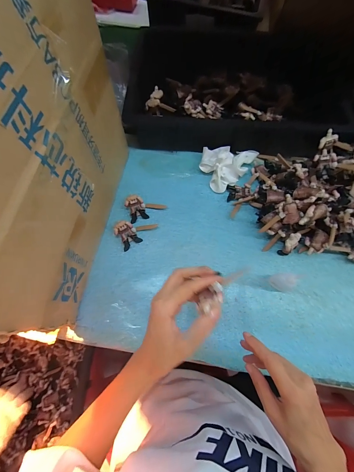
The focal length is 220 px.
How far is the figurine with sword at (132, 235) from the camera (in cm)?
41.5
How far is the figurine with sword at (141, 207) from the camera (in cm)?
43.3
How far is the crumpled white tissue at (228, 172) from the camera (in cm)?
45.7
